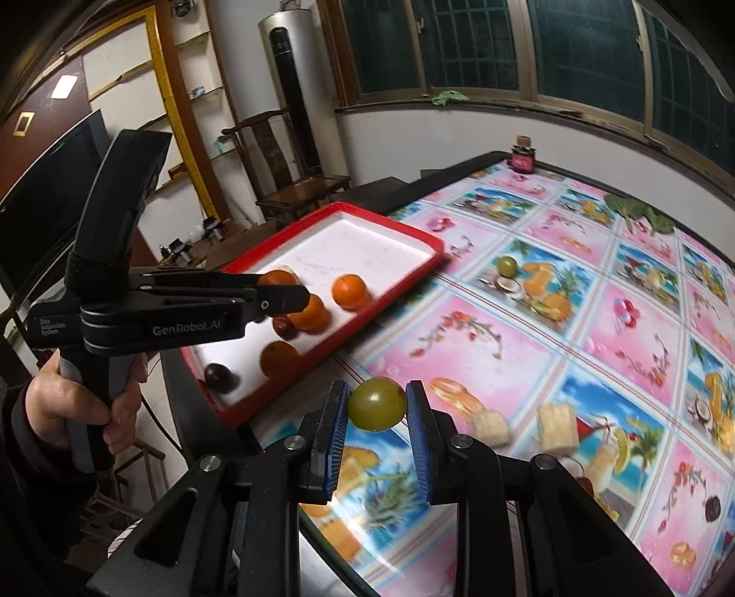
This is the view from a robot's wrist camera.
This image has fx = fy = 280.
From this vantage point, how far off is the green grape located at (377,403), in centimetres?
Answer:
11.2
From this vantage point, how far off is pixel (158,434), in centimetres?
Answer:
103.9
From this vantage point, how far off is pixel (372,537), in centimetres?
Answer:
14.8
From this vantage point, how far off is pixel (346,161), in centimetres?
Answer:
203.9
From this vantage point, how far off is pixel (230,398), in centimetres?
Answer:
23.5
